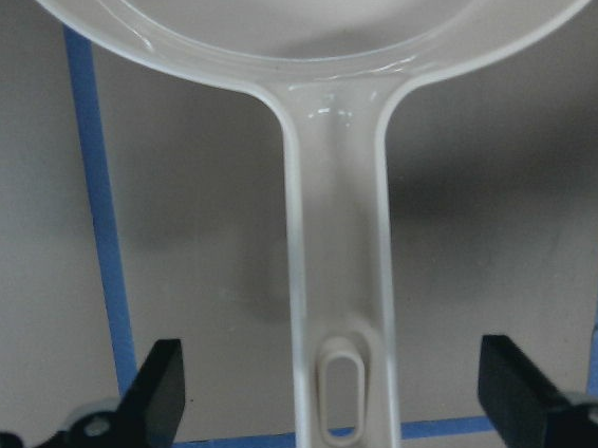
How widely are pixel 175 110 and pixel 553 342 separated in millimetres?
211

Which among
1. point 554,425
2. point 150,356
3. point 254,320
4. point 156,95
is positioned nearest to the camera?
point 554,425

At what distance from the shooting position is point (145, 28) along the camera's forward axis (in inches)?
6.60

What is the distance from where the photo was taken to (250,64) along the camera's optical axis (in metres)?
0.172

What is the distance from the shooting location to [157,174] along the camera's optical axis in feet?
0.696

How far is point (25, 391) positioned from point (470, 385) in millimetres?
213

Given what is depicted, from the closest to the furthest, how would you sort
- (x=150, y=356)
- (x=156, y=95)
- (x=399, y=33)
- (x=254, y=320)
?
(x=150, y=356) → (x=399, y=33) → (x=156, y=95) → (x=254, y=320)

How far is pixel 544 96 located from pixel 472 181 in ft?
0.159

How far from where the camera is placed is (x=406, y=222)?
0.739ft

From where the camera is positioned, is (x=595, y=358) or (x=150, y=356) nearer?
(x=150, y=356)

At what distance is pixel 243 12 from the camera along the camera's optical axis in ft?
0.599

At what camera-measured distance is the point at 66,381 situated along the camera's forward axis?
225 millimetres

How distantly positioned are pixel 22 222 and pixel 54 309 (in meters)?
0.041

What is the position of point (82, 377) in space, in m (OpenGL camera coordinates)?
(-0.101, -0.072, -0.226)

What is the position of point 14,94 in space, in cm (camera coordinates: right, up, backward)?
(-11.9, 5.4, -20.1)

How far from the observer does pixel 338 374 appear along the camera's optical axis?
231mm

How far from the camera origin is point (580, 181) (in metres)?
0.229

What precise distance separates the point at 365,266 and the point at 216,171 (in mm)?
88

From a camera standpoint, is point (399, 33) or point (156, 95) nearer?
point (399, 33)

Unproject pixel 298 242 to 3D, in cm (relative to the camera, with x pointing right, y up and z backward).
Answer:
(0.0, -0.6, -15.5)

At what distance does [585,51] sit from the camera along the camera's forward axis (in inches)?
8.59

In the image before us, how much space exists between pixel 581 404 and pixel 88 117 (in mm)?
198

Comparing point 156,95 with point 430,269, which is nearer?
point 156,95
